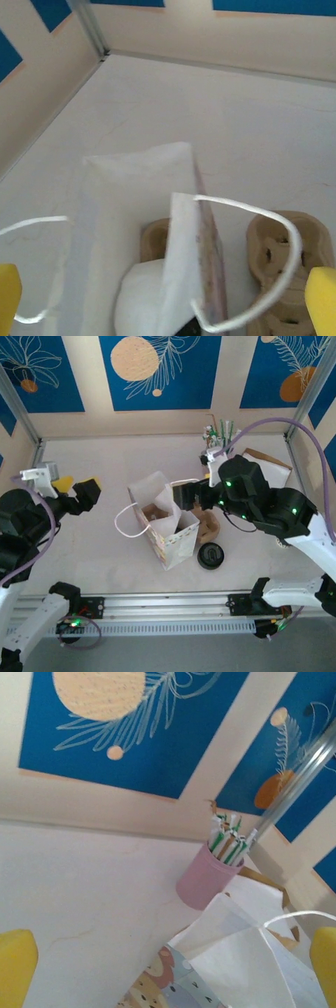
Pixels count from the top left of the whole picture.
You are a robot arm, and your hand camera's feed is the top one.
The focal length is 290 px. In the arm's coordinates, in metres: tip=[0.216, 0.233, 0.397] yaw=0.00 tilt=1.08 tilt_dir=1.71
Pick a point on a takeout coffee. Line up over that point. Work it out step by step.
Takeout coffee: at (138, 301)
Where the gripper would land: (200, 320)
Offset right in the image ≈ -0.073 m
Offset up in the image ≈ 0.033 m
Image right, in the arm's axes = (cos(yaw), sin(yaw)) = (cos(0.00), sin(0.00)) = (1.000, 0.000)
Image up, in the arm's axes = (-sin(yaw), cos(yaw)) = (0.000, 1.000)
Move = offset right × image right + offset up × image up = -0.073 × (1.000, 0.000) + 0.033 × (0.000, 1.000) = (-0.073, 0.033) m
Target = tip + move = (0.216, 0.233) + (-0.073, 0.033) = (0.143, 0.266) m
Distance to move = √((-0.073)² + 0.033²) = 0.080 m
Already lined up (within 0.02 m)? 0.080 ≥ 0.02, so no
